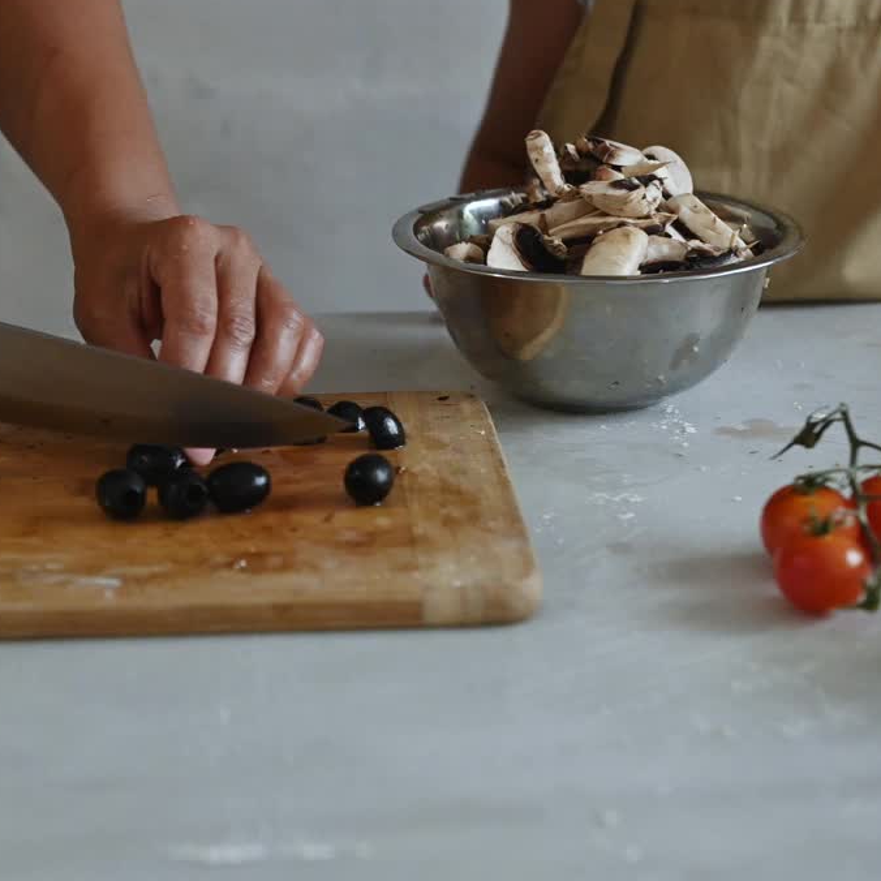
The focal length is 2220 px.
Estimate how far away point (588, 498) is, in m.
0.93
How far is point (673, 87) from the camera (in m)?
1.25
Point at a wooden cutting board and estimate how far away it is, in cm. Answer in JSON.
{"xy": [95, 572], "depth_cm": 86.2}
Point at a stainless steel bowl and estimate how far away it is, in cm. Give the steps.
Pixel: (592, 314)
Edges: (439, 300), (750, 321)
Size in pixels = sqrt((750 - 439)^2 + (321 - 300)^2) = 312 px
Real size: about 13.8 cm
Distance from the camera = focal length * real size / size in pixels = 2220 * 13.8 / 312 = 98.2 cm
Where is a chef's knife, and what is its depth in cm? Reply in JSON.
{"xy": [13, 369], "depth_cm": 95.9}
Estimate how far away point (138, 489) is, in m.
0.89
